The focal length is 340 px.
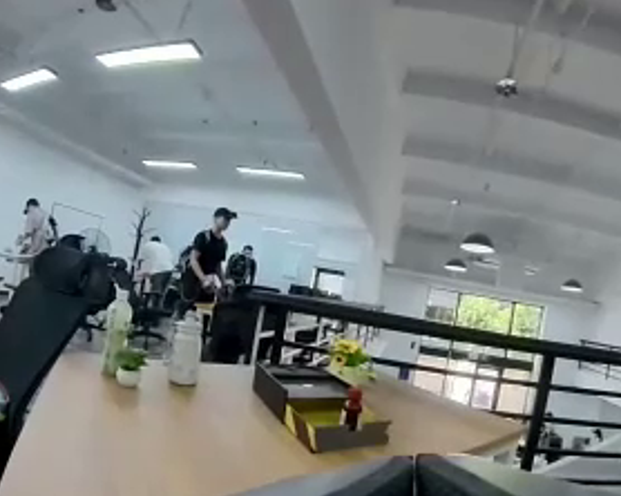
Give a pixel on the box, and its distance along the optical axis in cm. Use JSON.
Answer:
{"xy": [311, 401], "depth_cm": 74.1}

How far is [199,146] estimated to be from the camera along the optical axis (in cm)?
623.3

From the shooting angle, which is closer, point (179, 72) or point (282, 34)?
point (282, 34)

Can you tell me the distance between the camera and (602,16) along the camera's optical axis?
6.104ft

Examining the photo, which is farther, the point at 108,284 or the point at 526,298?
the point at 526,298

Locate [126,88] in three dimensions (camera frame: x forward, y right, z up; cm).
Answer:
(485.2, -277.9, 234.1)

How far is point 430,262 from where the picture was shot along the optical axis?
19.314 ft

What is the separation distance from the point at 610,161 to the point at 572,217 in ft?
4.832

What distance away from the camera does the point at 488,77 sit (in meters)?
3.262

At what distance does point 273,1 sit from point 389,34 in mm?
2062

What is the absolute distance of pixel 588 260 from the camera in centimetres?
505.8

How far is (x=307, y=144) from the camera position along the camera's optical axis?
5567mm

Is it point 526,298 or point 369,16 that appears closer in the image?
point 369,16

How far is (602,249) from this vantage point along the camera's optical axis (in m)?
4.947

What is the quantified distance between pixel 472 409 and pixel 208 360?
1715mm

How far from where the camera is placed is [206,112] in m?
5.325

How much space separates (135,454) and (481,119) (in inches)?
183.84

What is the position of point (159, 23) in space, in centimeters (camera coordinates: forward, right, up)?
(348.4, -174.6, 243.1)
